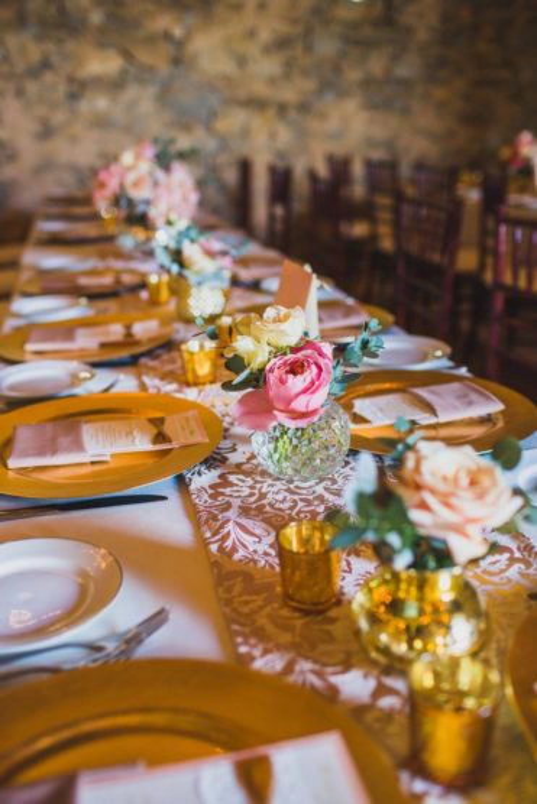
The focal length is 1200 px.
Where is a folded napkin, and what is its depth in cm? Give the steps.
Location: (100, 438)
Endpoints: (12, 448), (204, 428)
Size in pixels = √((204 - 12)² + (448 - 428)²) = 193 px
Actual size ≈ 21.3 cm
Depth = focal length · actual size / size in pixels = 1200 · 21.3 / 193 = 132.4 cm
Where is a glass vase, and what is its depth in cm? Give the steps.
Location: (419, 615)
Endpoints: (353, 613), (485, 616)
Size in pixels = √((485 - 353)² + (616 - 613)²) = 132 px
Actual size ≈ 10.3 cm
Depth = focal length · actual size / size in pixels = 1200 · 10.3 / 132 = 93.6 cm
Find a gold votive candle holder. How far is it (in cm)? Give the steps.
Location: (453, 717)
Endpoints: (450, 785), (455, 657)
Size in pixels = √((455 - 450)² + (785 - 657)²) = 128 px
Actual size ≈ 9.2 cm
Depth = focal length · actual size / size in pixels = 1200 · 9.2 / 128 = 86.2 cm
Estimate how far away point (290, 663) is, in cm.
95.5
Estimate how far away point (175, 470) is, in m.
1.233
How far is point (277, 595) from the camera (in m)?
1.042
